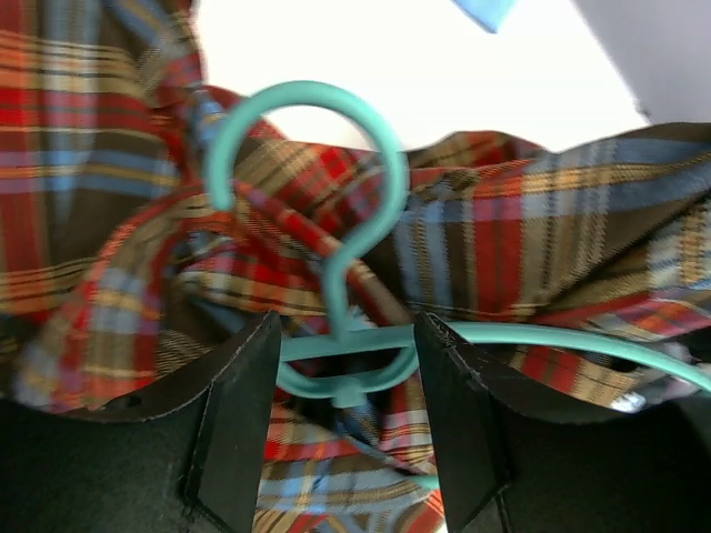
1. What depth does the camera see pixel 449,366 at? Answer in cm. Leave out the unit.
10.9
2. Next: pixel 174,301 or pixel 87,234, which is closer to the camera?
pixel 174,301
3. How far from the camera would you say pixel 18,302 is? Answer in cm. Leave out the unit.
22.6
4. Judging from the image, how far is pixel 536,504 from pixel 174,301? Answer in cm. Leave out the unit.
16.9
